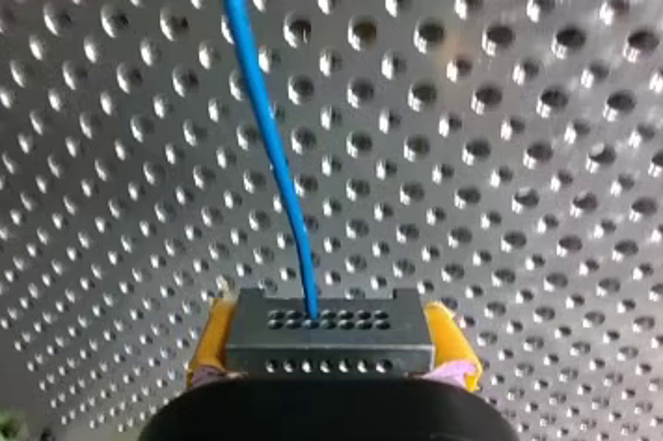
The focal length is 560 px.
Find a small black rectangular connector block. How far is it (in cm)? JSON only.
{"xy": [365, 339], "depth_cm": 10.8}
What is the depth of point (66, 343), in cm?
31.4
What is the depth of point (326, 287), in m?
0.251
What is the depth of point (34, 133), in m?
0.217
